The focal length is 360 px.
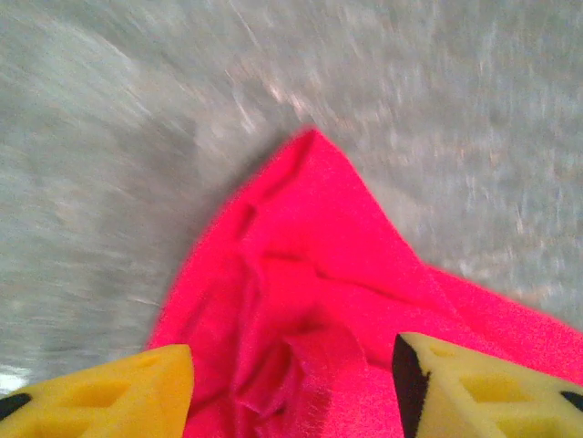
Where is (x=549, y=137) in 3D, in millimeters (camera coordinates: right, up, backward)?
(164, 51, -221)

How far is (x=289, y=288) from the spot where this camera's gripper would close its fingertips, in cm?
7.7

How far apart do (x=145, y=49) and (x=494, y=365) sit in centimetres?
15.5

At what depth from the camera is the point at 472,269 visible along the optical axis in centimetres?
22.2

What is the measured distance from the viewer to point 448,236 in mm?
211

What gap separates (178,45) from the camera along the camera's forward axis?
0.145 m

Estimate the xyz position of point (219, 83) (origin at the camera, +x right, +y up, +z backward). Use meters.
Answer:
(-0.029, 0.058, -0.153)

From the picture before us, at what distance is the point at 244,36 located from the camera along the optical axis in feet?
0.500

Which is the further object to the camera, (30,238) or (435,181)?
(435,181)

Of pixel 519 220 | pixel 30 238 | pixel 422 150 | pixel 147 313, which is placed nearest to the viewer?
pixel 30 238

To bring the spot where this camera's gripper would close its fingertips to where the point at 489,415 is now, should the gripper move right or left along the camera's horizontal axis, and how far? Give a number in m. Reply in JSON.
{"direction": "right", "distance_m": 0.031}

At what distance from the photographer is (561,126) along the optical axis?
8.76 inches

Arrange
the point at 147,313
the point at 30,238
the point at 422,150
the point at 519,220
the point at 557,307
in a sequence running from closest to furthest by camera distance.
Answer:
the point at 30,238
the point at 147,313
the point at 422,150
the point at 519,220
the point at 557,307

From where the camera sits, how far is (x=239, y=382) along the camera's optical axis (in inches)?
6.55

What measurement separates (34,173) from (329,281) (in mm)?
137

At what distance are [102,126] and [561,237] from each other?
0.285 metres

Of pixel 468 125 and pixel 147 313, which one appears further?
pixel 468 125

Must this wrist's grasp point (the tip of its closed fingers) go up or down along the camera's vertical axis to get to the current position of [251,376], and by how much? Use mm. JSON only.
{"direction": "down", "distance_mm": 39}

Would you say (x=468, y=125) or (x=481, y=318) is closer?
(x=468, y=125)

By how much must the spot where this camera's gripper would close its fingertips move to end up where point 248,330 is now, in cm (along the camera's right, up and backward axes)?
(-1.9, -1.7, -7.3)

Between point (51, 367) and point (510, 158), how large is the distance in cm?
26.5

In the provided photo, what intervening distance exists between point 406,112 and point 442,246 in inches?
3.21

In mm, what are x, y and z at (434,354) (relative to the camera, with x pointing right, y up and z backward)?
(33, -30, -79)

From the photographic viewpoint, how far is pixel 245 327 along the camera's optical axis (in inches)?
6.60

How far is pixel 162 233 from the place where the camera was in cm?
15.8

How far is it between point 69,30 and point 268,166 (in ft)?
0.298

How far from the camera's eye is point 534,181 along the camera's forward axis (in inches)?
8.84
